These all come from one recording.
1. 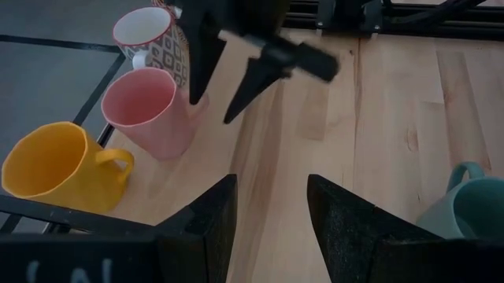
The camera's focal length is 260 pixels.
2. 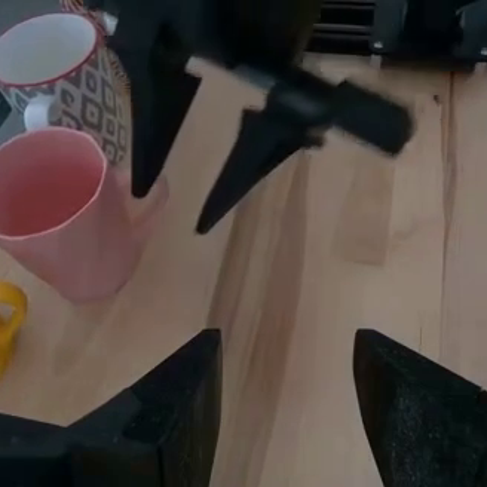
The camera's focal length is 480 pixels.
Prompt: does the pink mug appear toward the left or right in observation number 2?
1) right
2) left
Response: 2) left

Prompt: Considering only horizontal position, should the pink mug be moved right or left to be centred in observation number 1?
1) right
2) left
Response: 1) right

